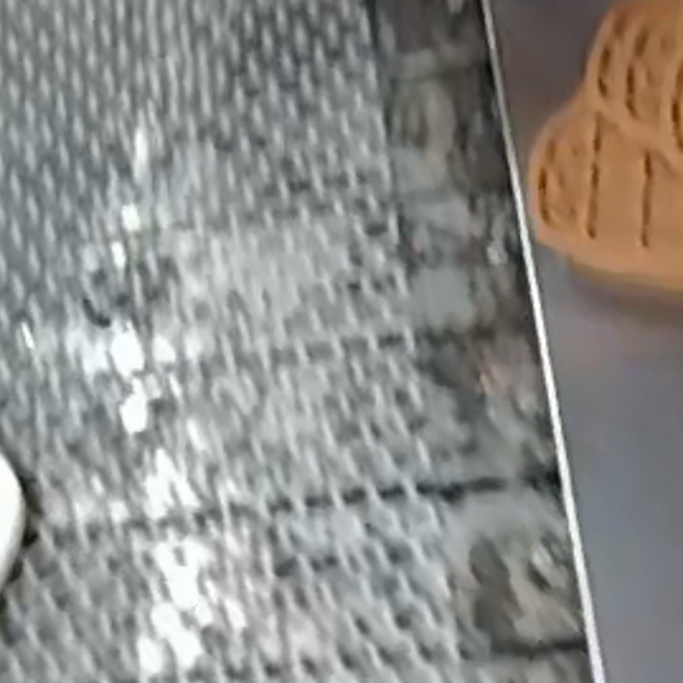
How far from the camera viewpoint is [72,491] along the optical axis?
0.60 m

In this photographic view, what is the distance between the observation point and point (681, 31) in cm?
54.9

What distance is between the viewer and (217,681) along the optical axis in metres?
0.56

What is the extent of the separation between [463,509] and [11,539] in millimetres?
187

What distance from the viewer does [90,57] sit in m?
0.69

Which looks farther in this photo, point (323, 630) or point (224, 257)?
point (224, 257)

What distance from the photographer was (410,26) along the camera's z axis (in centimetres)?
66.7

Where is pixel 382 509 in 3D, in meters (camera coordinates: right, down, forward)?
(0.016, 0.068, 0.576)

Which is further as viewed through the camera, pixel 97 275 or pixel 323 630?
pixel 97 275

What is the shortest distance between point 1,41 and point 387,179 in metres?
0.21

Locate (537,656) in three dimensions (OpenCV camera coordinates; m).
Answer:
(0.074, 0.120, 0.545)

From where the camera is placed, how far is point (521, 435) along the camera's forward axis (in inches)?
22.84

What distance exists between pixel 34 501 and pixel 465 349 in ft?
0.63

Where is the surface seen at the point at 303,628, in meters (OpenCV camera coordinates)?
(-0.015, 0.114, 0.561)

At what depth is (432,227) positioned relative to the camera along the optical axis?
619mm

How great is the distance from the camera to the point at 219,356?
24.09 inches

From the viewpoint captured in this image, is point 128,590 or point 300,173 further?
point 300,173

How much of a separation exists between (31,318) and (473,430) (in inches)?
7.98

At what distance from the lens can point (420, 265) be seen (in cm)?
61.3

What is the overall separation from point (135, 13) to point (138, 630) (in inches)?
11.96

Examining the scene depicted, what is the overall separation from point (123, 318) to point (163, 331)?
0.067 ft
